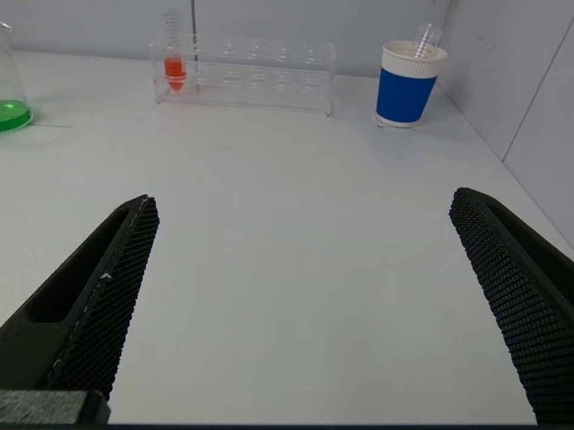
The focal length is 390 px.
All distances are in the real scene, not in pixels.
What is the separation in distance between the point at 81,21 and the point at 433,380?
2.361 feet

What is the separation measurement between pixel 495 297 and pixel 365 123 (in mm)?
443

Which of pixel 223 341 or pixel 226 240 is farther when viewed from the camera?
pixel 226 240

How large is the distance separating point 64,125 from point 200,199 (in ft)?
0.735

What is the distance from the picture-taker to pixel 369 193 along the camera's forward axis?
0.388 m

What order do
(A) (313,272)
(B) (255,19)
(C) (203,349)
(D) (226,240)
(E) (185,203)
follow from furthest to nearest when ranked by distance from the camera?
(B) (255,19) → (E) (185,203) → (D) (226,240) → (A) (313,272) → (C) (203,349)

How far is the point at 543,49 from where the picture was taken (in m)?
0.408

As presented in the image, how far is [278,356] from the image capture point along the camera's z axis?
0.237 meters

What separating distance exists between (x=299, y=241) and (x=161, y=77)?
336 mm

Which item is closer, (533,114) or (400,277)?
(400,277)

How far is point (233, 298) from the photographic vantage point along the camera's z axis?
0.270 m

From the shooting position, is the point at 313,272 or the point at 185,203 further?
the point at 185,203

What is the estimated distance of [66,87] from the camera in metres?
0.541

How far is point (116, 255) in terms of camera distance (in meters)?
0.097

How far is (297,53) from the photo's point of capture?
66.4cm

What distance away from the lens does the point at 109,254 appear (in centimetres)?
9.7

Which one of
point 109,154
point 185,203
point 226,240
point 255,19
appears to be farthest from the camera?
point 255,19

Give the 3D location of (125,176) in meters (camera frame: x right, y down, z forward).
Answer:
(-0.158, -0.038, 0.377)

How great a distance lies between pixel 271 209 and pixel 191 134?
0.169m

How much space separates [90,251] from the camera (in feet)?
0.320

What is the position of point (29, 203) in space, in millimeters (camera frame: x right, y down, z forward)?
(-227, -10, 334)

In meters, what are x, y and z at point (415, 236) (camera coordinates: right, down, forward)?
(0.111, 0.019, 0.340)

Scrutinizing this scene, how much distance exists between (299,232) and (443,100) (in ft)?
1.330
